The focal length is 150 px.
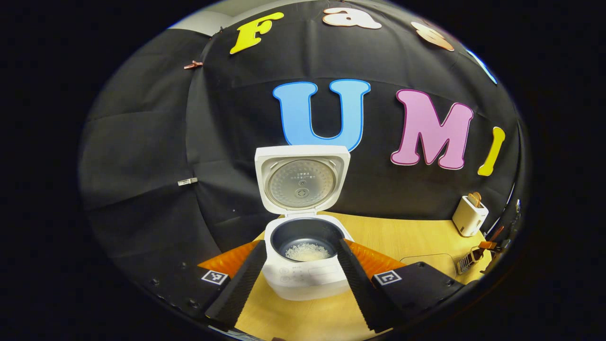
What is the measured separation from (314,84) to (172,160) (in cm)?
68.0

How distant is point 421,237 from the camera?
0.486 metres

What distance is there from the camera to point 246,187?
0.765 metres

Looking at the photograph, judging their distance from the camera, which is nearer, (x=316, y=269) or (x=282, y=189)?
(x=316, y=269)

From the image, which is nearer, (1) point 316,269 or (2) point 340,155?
(1) point 316,269

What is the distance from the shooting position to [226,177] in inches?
27.79

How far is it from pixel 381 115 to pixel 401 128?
87 millimetres

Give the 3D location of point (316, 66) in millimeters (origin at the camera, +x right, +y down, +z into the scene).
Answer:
(48, -414, 387)

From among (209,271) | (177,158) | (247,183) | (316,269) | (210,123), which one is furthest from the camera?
(247,183)

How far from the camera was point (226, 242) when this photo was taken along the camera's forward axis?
29.84 inches

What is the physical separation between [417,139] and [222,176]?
866 mm

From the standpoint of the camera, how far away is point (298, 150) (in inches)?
13.85

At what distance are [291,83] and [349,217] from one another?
0.724m

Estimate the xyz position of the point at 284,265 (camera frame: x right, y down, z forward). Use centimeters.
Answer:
(-3.7, 20.7, 25.4)

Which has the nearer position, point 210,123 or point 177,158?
point 177,158

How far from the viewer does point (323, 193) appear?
46.2 centimetres

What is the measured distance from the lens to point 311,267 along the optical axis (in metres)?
0.251

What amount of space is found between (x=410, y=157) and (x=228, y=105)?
2.529 feet

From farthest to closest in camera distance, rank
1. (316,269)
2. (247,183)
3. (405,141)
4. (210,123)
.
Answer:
1. (247,183)
2. (210,123)
3. (405,141)
4. (316,269)

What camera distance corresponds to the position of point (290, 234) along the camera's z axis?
0.469 m

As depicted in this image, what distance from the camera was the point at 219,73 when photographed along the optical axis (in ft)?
1.580

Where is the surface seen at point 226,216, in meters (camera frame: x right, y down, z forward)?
(-0.428, 0.266, 0.748)

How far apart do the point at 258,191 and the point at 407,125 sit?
0.758 metres
